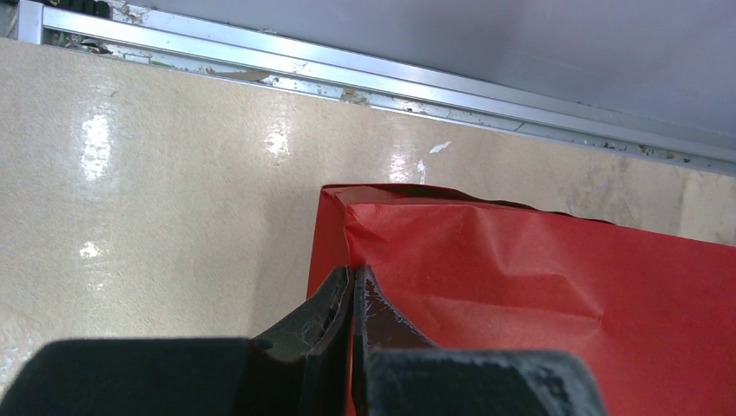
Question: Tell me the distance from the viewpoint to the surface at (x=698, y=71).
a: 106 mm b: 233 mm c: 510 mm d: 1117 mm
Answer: b

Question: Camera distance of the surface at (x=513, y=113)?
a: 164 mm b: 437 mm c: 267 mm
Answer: c

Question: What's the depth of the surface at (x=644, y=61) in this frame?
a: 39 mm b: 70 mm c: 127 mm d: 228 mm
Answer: d

